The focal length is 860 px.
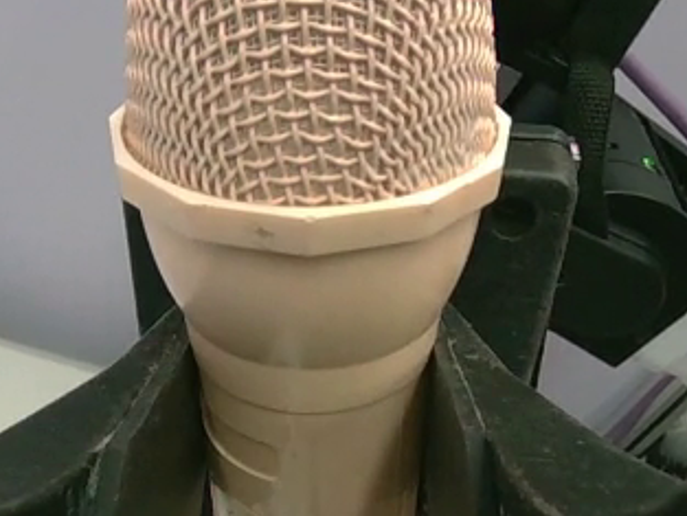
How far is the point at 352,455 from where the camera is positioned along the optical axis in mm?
121

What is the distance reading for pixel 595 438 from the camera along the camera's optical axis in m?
0.088

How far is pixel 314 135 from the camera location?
0.091 metres

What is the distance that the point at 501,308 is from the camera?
154mm

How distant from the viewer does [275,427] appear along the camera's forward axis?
0.385 ft

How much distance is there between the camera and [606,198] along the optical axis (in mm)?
234

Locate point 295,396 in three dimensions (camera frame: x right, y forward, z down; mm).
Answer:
(-6, 113, 18)

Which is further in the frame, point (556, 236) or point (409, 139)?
point (556, 236)

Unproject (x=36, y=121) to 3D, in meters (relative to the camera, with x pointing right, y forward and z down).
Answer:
(-0.215, 0.600, -0.096)

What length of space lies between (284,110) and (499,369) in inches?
1.73

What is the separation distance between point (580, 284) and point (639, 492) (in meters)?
0.175

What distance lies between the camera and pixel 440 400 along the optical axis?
0.111 meters

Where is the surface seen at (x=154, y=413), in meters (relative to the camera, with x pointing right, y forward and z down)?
(-0.022, 0.100, 0.018)

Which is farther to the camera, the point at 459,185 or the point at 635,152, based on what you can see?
the point at 635,152

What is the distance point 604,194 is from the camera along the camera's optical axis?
233mm

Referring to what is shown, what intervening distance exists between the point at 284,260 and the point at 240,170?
0.011 m

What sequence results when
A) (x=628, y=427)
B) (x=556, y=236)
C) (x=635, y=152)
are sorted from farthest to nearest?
(x=628, y=427) > (x=635, y=152) > (x=556, y=236)

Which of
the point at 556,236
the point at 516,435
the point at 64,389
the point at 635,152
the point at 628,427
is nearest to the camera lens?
the point at 516,435

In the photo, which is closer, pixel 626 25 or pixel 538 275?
pixel 538 275

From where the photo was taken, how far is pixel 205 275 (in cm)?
10.1

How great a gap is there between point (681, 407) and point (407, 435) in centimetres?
70.4

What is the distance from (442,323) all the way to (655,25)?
1.631 ft

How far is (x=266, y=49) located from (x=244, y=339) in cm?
3.7
